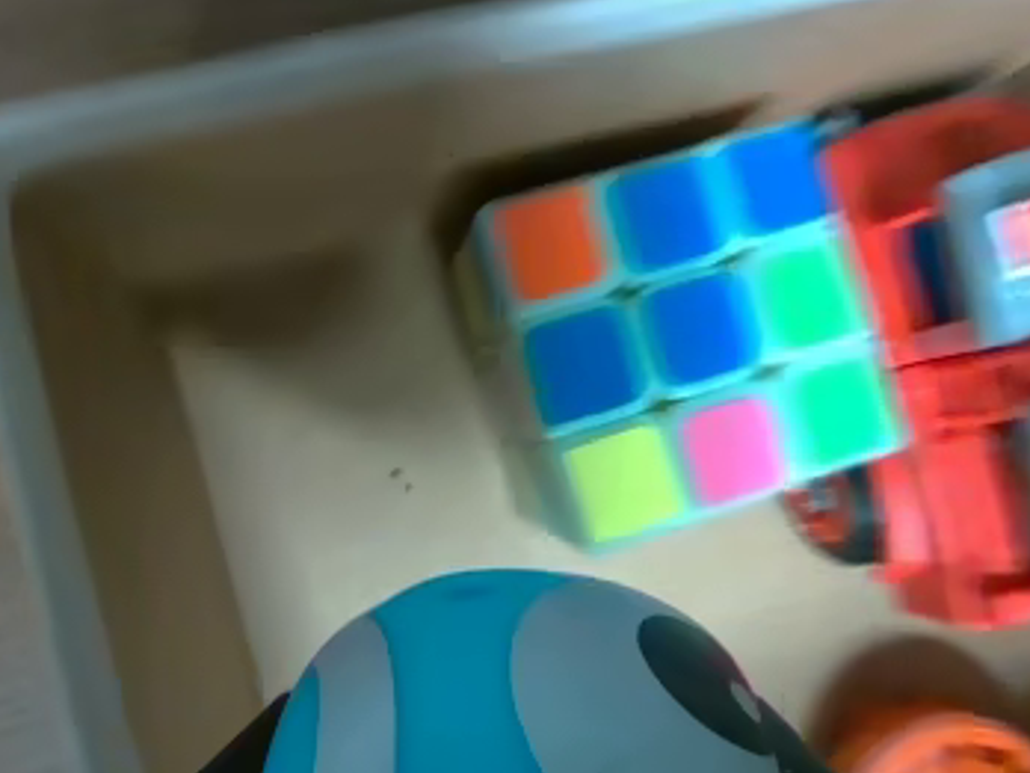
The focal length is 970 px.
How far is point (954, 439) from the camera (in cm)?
15.6
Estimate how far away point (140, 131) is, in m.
0.12
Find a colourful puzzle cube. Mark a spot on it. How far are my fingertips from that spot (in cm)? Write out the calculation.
Where the fingertips would meet: pixel (497, 747), depth ~ 9.5 cm
Colourful puzzle cube: pixel (661, 288), depth ~ 14.9 cm
Forward = object depth - fingertip depth = 14.9 - 9.5 = 5.4 cm
Right of the fingertips ~ 2.5 cm
Down from the fingertips ~ -5.2 cm
Total distance = sqrt(forward**2 + right**2 + down**2) = sqrt(5.4**2 + 2.5**2 + (-5.2)**2) = 7.9 cm
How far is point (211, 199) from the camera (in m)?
0.15
